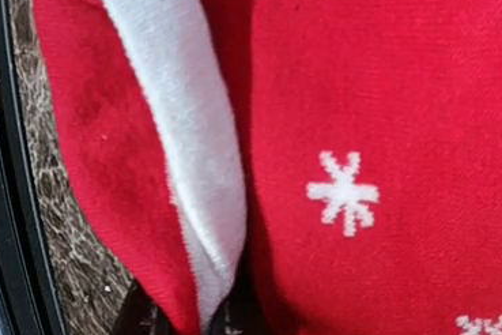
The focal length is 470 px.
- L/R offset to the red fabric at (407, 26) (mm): right 24
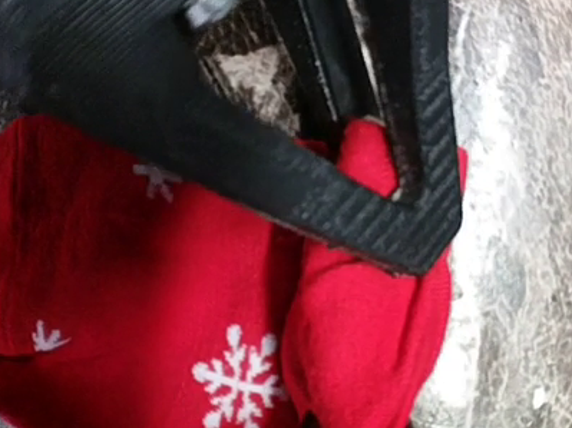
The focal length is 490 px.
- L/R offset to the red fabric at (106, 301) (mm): left 54
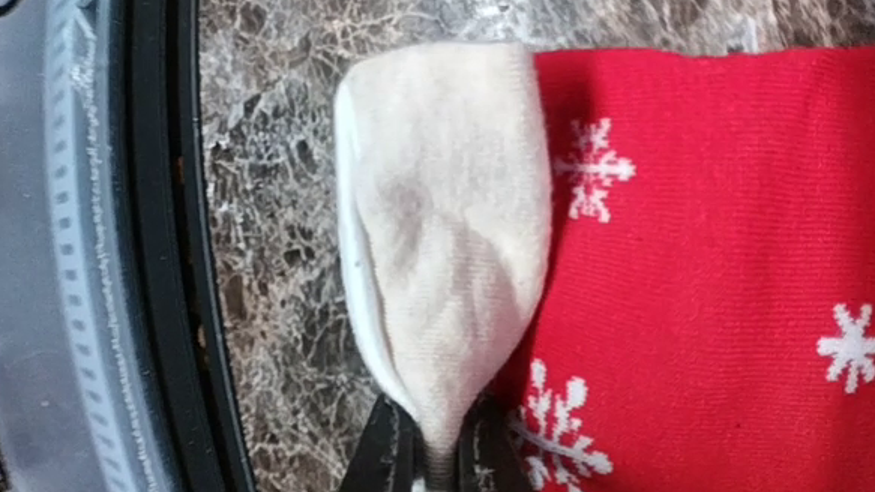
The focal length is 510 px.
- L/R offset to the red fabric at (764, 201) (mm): right 40
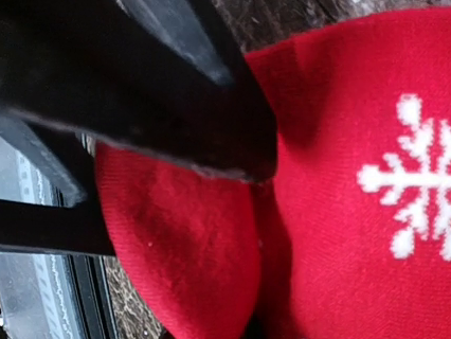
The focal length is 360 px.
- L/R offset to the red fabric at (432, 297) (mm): right 35
